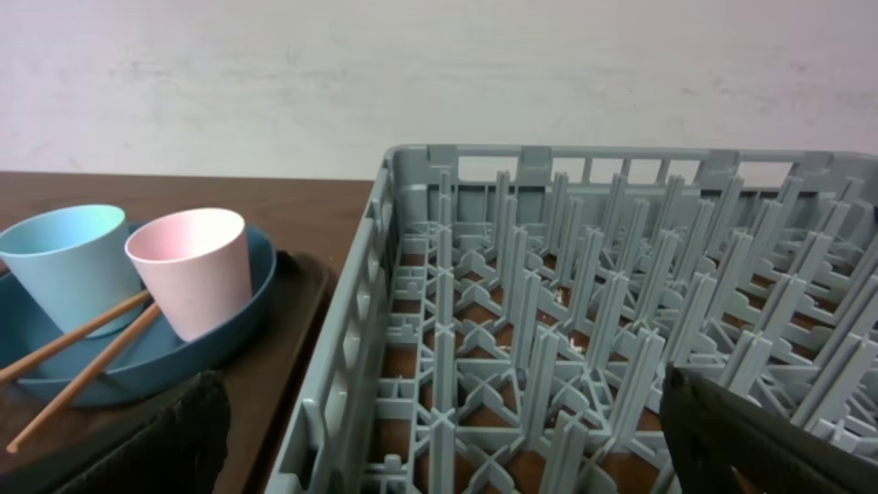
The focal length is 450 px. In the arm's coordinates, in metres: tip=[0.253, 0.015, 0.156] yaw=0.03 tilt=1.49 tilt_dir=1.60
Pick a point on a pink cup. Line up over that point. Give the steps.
Pink cup: at (211, 279)
Spot straight below the gripper: below the picture
Offset right in the picture ≈ -0.152 m
Offset up in the picture ≈ 0.180 m
Picture right, in the arm's axes = (cos(yaw), sin(yaw)) = (cos(0.03), sin(0.03)) = (1.000, 0.030)
Picture up, in the arm's axes = (-sin(yaw), cos(yaw)) = (-0.030, 1.000)
Move = offset right × picture right + offset up × picture up = -0.152 × (1.000, 0.030) + 0.180 × (-0.030, 1.000) = (-0.157, 0.175) m
New position = tip + move = (0.253, 0.015) + (-0.157, 0.175) = (0.096, 0.190) m
Length of the move = √((-0.157)² + 0.175²) = 0.235 m
Lined up before moving (within 0.02 m)? 0.235 ≥ 0.02, so no
